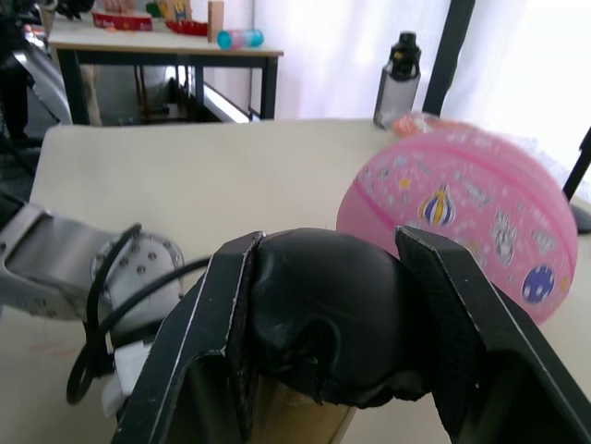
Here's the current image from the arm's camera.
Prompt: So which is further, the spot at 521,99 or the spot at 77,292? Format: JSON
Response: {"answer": "spot at 521,99"}

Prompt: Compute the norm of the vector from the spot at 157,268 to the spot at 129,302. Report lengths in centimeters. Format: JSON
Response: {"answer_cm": 4.8}

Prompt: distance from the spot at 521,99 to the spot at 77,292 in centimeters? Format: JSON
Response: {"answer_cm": 91.1}

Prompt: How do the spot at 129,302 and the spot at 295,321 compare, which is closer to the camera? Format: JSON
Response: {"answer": "spot at 295,321"}

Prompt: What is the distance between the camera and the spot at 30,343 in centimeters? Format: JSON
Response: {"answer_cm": 26.6}

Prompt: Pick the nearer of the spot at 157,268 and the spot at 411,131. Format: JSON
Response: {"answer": "spot at 157,268"}

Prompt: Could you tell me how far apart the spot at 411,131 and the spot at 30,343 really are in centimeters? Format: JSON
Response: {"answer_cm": 61.5}

